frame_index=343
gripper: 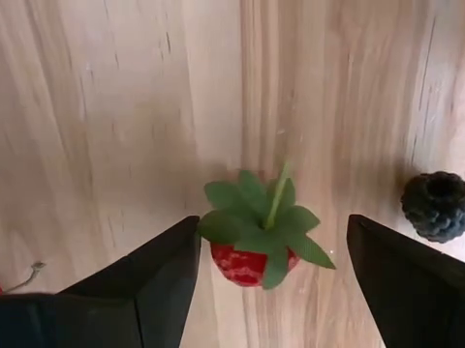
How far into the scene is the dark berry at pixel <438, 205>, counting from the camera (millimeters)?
Looking through the camera, the dark berry at pixel <438, 205> is about 101 millimeters away.

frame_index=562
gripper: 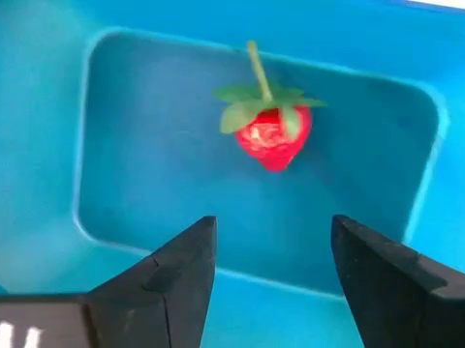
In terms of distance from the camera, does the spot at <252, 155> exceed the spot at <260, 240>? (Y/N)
N

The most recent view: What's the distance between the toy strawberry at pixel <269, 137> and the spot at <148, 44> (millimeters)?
The distance from the toy strawberry at pixel <269, 137> to the spot at <148, 44> is 73 millimeters.

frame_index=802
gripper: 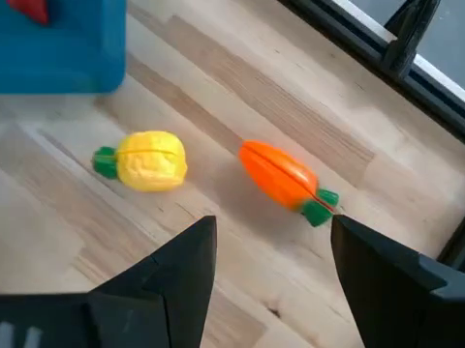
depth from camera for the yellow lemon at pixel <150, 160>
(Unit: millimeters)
The yellow lemon at pixel <150, 160> lies at roughly 235 millimeters from the camera.

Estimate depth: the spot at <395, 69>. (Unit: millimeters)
The camera sees the spot at <395, 69> at a depth of 262 millimeters.

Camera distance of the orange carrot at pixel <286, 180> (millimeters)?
From the lens, the orange carrot at pixel <286, 180> is about 245 millimeters away.

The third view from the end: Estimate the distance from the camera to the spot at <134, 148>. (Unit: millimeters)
The spot at <134, 148> is at a depth of 108 millimeters.

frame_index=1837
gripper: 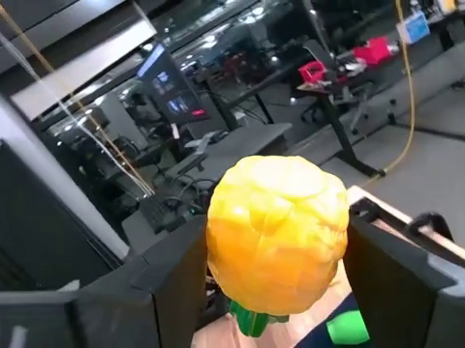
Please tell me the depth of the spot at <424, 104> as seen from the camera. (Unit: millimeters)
In camera coordinates, the spot at <424, 104> has a depth of 3083 millimeters.

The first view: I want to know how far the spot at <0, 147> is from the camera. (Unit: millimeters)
The spot at <0, 147> sits 106 millimeters from the camera.

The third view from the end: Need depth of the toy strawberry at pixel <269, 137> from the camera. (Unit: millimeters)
Along the camera's viewing axis, the toy strawberry at pixel <269, 137> is 128 millimeters out.

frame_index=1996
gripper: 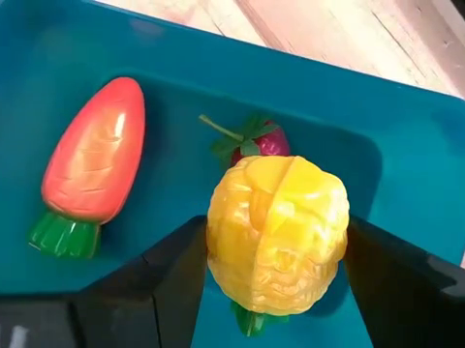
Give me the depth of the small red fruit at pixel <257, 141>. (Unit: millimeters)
From where the picture was taken, the small red fruit at pixel <257, 141> is about 139 millimeters away.

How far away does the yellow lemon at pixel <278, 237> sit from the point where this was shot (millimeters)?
The depth at the yellow lemon at pixel <278, 237> is 87 millimeters.

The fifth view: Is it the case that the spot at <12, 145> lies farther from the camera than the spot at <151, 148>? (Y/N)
N

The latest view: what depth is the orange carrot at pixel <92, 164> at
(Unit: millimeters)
The distance from the camera to the orange carrot at pixel <92, 164> is 146 millimeters.

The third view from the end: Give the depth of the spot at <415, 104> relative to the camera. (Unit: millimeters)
Seen from the camera, the spot at <415, 104> lies at a depth of 285 millimeters.

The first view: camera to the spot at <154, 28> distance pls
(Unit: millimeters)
Measured from the camera, the spot at <154, 28> is 96 millimeters away.

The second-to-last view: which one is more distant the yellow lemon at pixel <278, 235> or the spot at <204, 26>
Out of the yellow lemon at pixel <278, 235> and the spot at <204, 26>, the one further from the camera is the spot at <204, 26>.

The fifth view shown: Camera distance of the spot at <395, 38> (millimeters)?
The depth of the spot at <395, 38> is 168 millimeters.

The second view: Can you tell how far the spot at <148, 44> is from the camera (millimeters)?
The spot at <148, 44> has a depth from the camera of 148 millimeters.

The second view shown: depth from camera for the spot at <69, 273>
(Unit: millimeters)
The spot at <69, 273> is at a depth of 152 millimeters.

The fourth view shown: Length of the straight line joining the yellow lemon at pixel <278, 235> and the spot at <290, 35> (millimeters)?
The distance separating the yellow lemon at pixel <278, 235> and the spot at <290, 35> is roughly 4130 millimeters.

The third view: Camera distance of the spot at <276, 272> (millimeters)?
The depth at the spot at <276, 272> is 274 millimeters.

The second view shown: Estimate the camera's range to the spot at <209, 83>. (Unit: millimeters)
As far as I can tell, the spot at <209, 83> is 147 millimeters from the camera.

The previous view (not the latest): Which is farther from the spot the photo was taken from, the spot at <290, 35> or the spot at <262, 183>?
Of the spot at <290, 35> and the spot at <262, 183>, the camera is farther from the spot at <290, 35>.

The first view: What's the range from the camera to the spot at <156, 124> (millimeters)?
From where the picture was taken, the spot at <156, 124> is about 106 millimeters away.

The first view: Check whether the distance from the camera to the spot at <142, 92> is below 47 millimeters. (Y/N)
N

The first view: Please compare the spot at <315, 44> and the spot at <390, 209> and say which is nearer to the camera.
Between the spot at <315, 44> and the spot at <390, 209>, the one more in the foreground is the spot at <315, 44>.

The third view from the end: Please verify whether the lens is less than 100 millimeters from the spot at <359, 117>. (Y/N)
N

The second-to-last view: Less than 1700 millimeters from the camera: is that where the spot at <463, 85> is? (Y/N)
N

